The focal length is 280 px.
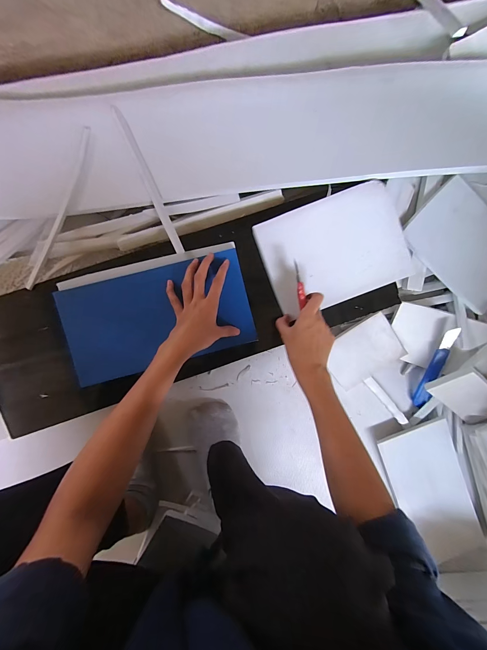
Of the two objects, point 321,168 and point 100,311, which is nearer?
point 100,311

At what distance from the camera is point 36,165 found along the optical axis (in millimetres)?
470

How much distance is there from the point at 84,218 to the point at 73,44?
1.364 feet

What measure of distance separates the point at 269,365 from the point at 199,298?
0.213 metres

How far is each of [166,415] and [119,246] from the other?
31.4 centimetres

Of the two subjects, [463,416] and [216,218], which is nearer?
[216,218]

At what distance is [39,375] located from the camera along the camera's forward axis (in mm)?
493

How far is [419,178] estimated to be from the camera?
48.3 centimetres

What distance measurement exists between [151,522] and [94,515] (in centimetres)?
26.9

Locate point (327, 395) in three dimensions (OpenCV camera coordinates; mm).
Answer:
(113, 95, 377)

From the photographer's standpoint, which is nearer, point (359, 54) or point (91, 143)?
point (91, 143)

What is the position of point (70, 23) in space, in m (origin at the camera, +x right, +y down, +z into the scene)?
(-0.354, -0.616, 0.573)

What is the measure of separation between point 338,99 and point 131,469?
0.644 m

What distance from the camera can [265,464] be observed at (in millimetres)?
546

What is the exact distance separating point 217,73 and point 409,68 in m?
0.332

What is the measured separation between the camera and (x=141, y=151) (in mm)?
474

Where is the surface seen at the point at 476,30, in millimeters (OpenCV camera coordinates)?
(433, -549, 521)

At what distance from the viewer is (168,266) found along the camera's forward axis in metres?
0.442

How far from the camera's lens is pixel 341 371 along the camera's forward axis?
532 millimetres

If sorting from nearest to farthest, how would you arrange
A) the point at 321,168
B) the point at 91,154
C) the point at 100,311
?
the point at 100,311 < the point at 91,154 < the point at 321,168

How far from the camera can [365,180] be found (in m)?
0.458

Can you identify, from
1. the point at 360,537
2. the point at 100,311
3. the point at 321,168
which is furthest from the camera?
the point at 321,168

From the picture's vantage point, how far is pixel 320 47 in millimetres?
531
